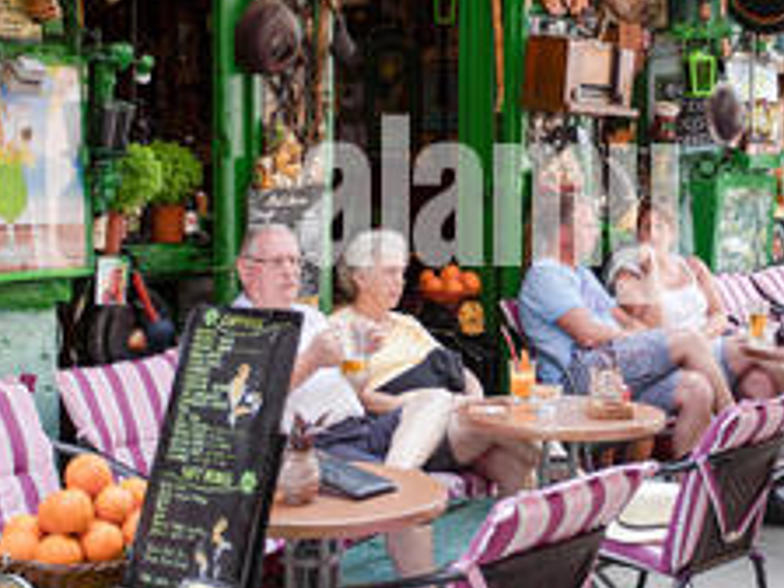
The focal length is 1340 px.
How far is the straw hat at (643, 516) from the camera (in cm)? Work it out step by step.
Edge pixels: (674, 481), (627, 543)
Real span ≈ 25.6 cm
Apparent span = √((674 − 627)² + (543 − 481)²) = 78 px
Depth = focal length × real span / apparent span = 1340 × 25.6 / 78 = 439.8 cm
